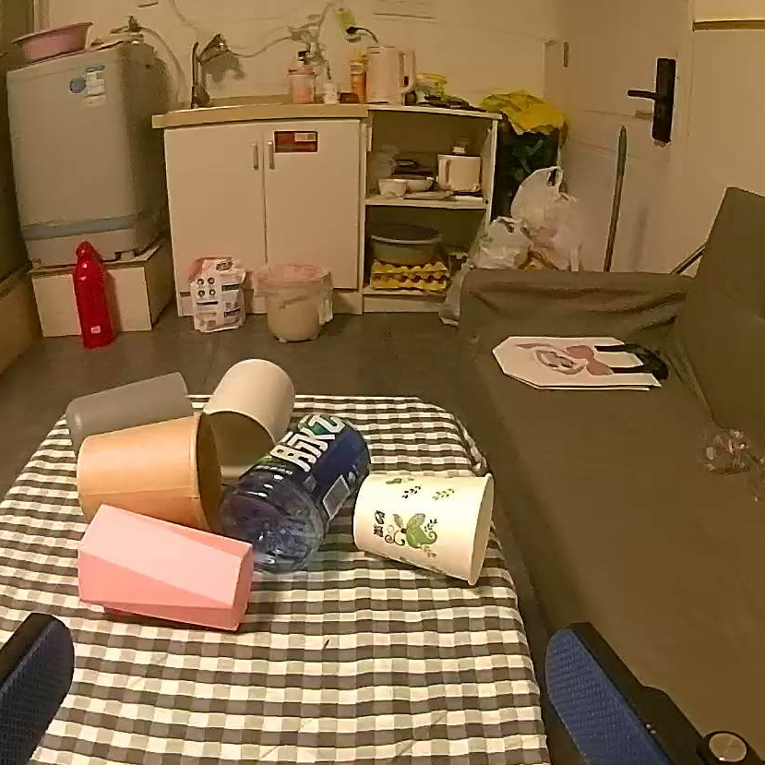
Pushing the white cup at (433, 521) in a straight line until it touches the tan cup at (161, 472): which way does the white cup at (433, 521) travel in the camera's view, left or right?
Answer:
left
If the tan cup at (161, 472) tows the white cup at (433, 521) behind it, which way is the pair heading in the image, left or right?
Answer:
left
